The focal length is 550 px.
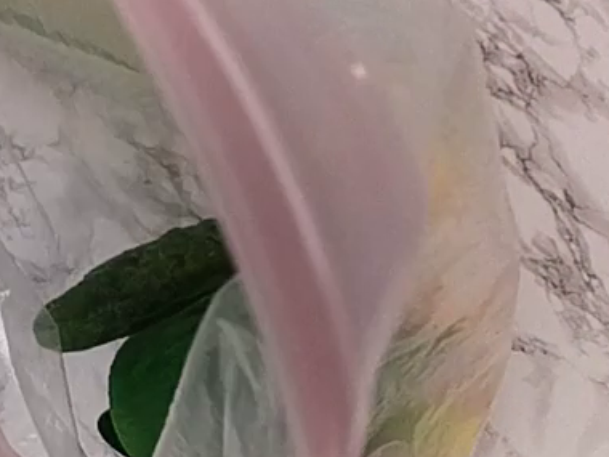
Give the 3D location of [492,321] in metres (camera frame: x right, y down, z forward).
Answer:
(0.118, 0.056, 0.328)

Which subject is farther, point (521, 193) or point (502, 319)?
point (521, 193)

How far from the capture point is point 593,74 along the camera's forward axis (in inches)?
15.03

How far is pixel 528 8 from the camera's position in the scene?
40.1 cm

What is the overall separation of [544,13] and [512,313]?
0.799 feet

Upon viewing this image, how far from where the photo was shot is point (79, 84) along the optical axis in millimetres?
387

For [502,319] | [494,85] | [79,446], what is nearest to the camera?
[79,446]

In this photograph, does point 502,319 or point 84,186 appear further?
point 84,186

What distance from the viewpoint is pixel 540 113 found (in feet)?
1.23

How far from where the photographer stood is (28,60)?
1.299 ft

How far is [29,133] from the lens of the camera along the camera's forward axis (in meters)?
0.38

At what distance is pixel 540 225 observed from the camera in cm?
35.0

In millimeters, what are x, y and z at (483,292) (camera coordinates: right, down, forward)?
(111, 38, 329)

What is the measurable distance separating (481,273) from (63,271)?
27.6 cm

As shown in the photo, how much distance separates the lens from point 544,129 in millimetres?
370

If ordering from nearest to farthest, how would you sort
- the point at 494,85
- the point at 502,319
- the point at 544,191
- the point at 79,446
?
the point at 79,446, the point at 502,319, the point at 544,191, the point at 494,85

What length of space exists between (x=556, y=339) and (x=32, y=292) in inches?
13.86

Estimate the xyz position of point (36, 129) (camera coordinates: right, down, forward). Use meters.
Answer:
(-0.204, -0.078, 0.385)

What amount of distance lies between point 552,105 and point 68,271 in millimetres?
365

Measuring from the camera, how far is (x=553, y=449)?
0.31 meters

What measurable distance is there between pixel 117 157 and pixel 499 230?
26.5 cm

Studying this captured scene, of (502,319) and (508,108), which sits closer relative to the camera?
(502,319)

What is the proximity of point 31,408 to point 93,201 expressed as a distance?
14.9 centimetres
